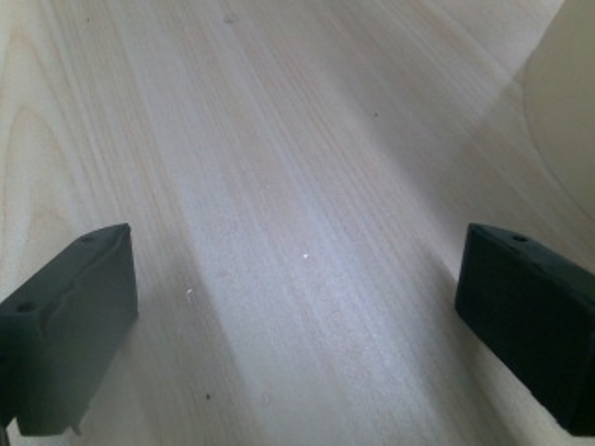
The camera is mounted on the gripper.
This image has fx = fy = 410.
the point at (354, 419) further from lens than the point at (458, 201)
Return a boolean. False
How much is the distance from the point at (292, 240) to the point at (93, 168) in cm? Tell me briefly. ~6.5 centimeters
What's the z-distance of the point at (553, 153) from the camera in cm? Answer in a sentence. It's 12.8 centimeters away.
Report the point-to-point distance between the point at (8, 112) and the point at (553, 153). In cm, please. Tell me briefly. Best guess: 17.4 centimeters.
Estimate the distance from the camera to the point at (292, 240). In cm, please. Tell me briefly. Maybe 11.1 centimeters.
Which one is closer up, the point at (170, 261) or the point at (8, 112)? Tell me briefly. The point at (170, 261).
